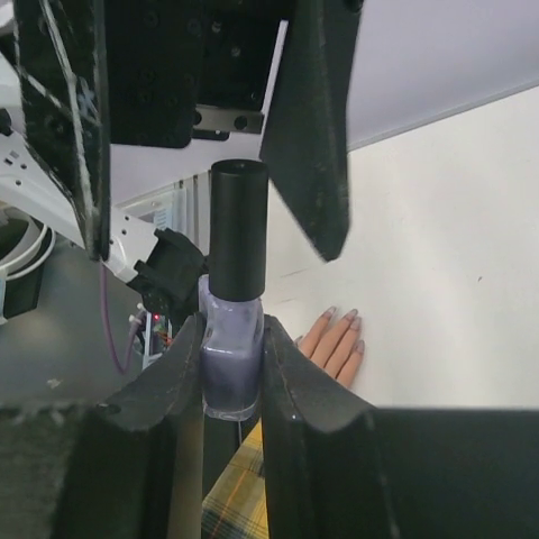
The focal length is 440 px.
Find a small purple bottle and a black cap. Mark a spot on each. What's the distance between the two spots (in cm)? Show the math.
Small purple bottle: at (231, 289), depth ≈ 11.3 cm
Black cap: at (239, 180), depth ≈ 10.1 cm
Gap in the image plane ≈ 2.5 cm
Depth gap = 11.3 - 10.1 = 1.2 cm
Total distance = √(gap in the image plane² + depth gap²) = √(2.5² + 1.2²) = 2.8 cm
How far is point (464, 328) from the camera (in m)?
0.472
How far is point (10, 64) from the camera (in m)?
0.288
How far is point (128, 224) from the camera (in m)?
0.490
